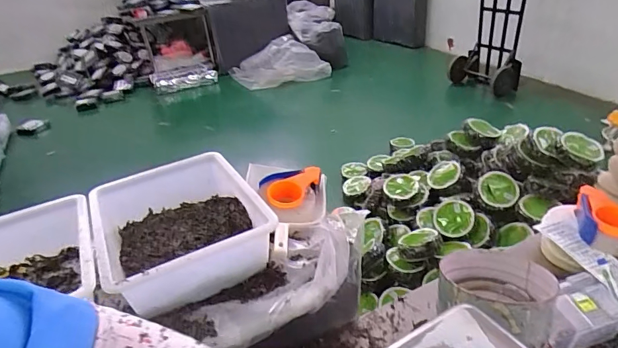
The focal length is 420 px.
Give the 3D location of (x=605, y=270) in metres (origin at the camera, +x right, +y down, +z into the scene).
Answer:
(0.558, 0.183, 0.785)

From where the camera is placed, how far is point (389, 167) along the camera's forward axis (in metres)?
2.375

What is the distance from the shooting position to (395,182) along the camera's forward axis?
77.25 inches

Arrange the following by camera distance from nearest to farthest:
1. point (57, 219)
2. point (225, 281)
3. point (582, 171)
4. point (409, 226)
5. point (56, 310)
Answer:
point (56, 310)
point (225, 281)
point (57, 219)
point (582, 171)
point (409, 226)

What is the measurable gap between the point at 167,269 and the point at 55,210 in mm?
384

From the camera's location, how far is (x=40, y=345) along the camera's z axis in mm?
277

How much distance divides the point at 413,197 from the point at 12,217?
1574 millimetres

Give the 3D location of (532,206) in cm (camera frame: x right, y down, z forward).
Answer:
(90.4, 13.0, 168.6)

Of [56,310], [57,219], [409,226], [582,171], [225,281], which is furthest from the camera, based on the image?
[409,226]

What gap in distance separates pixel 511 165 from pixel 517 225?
0.286 metres

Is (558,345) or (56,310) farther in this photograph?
(558,345)

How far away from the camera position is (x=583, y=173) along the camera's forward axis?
1599 millimetres

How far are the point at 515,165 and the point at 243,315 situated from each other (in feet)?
5.087

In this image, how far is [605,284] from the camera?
79.3 centimetres

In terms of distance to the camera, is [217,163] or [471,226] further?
[471,226]

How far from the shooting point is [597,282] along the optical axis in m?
0.786

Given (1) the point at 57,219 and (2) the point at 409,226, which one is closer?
(1) the point at 57,219

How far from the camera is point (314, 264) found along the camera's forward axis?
0.757m

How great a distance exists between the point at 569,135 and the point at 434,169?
576 millimetres

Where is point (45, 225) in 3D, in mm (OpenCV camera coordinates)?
(-537, 106, 848)

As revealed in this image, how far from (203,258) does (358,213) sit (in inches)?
13.65

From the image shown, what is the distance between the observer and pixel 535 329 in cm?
65.5

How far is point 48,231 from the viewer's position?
2.784 feet
